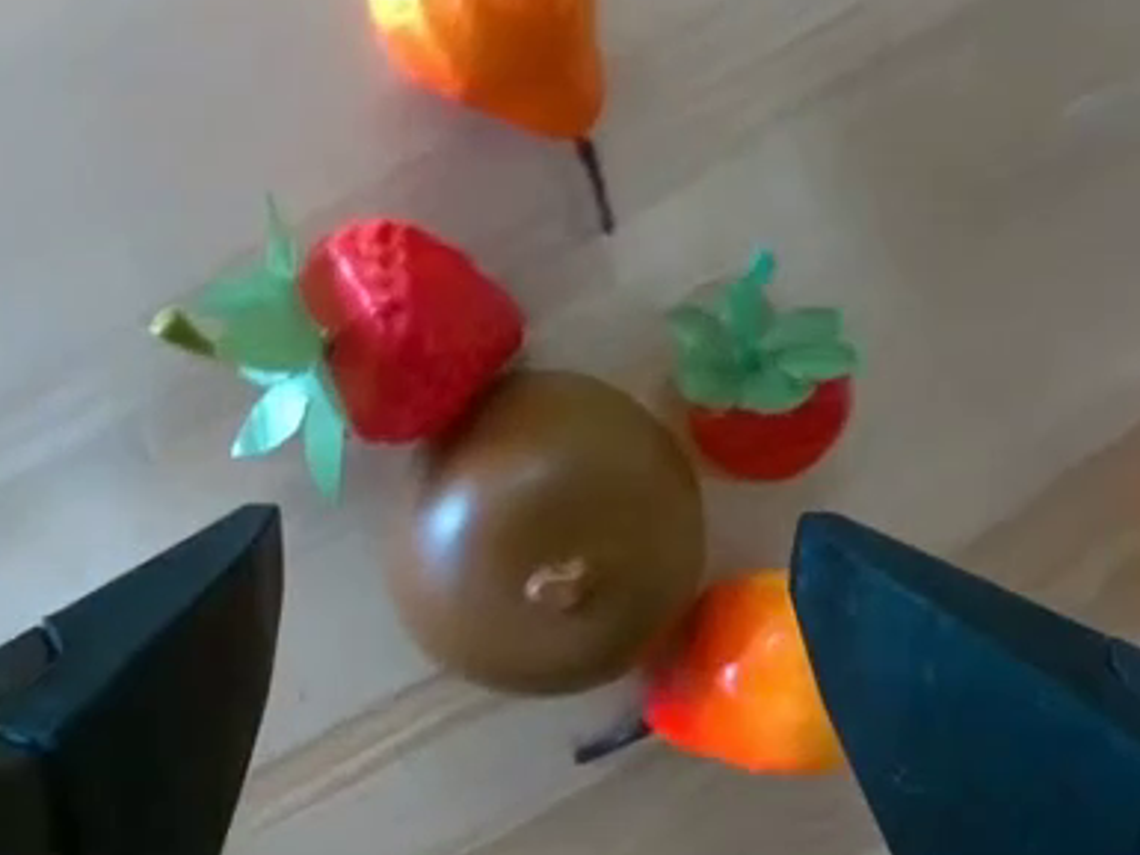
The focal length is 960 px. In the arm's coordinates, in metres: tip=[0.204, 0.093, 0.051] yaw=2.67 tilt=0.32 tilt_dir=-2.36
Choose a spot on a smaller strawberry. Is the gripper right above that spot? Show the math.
Smaller strawberry: pixel (768, 362)
Where the gripper would land: (506, 532)
Offset right in the picture ~ 0.041 m
Offset up in the picture ~ 0.023 m
Picture right, in the arm's axes = (cos(yaw), sin(yaw)) = (cos(2.67), sin(2.67)) = (-0.891, 0.454)
Picture up, in the arm's axes = (-sin(yaw), cos(yaw)) = (-0.454, -0.891)
Move = offset right * picture right + offset up * picture up = 0.041 * (-0.891, 0.454) + 0.023 * (-0.454, -0.891) = (-0.047, -0.002) m
Target = tip + move = (0.204, 0.093) + (-0.047, -0.002) = (0.157, 0.091) m
Length of the move = sqrt((-0.047)**2 + (-0.002)**2) = 0.047 m
Lined up (within 0.02 m)? 0.047 >= 0.02, so no
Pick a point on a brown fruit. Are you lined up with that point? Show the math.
Brown fruit: pixel (549, 563)
Where the gripper would land: (506, 532)
Offset right in the picture ~ 0.006 m
Offset up in the picture ~ -0.005 m
Picture right, in the arm's axes = (cos(yaw), sin(yaw)) = (cos(2.67), sin(2.67)) = (-0.891, 0.454)
Picture up, in the arm's axes = (-sin(yaw), cos(yaw)) = (-0.454, -0.891)
Move = offset right * picture right + offset up * picture up = 0.006 * (-0.891, 0.454) + (-0.005) * (-0.454, -0.891) = (-0.003, 0.007) m
Target = tip + move = (0.204, 0.093) + (-0.003, 0.007) = (0.201, 0.100) m
Length of the move = sqrt((-0.003)**2 + 0.007**2) = 0.008 m
Lined up (within 0.02 m)? 0.008 < 0.02, so yes
